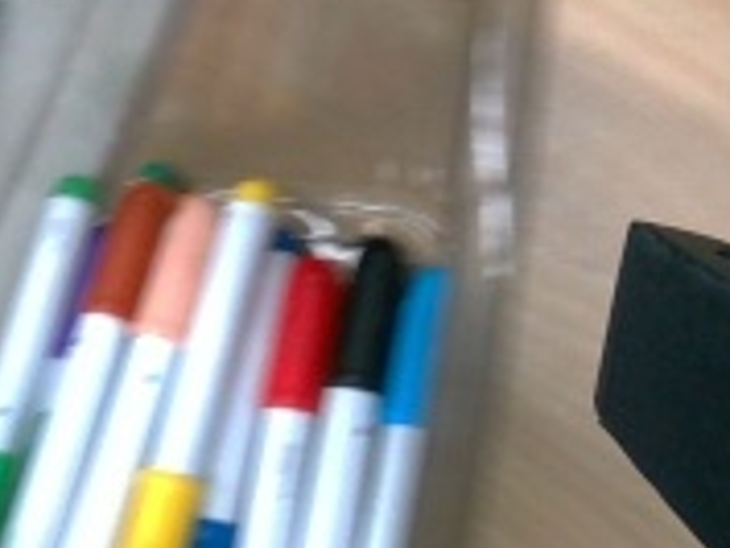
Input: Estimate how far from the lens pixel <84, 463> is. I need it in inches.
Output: 9.7 inches.
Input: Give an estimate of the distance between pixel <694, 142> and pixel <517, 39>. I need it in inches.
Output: 5.7 inches.
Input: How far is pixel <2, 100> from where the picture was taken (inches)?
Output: 12.8 inches.
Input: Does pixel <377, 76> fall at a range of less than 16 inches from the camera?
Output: Yes.
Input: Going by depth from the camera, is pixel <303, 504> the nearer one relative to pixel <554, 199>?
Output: Yes.
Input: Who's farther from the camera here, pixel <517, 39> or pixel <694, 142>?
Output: Pixel <694, 142>.
